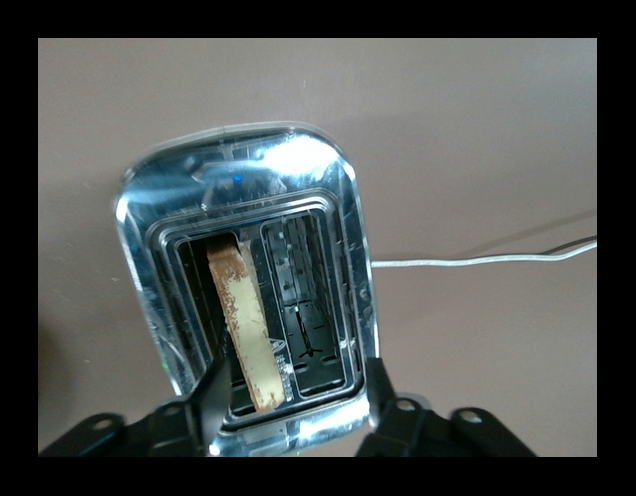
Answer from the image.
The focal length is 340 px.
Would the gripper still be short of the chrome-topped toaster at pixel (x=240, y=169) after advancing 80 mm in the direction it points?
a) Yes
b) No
b
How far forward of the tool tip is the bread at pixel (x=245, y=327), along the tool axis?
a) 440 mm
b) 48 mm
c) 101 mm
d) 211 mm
b
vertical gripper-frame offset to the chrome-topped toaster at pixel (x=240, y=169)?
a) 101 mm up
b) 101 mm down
a
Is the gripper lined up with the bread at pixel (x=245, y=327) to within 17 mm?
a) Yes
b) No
b
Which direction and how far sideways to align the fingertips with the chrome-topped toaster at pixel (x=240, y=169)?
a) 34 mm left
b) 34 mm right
a
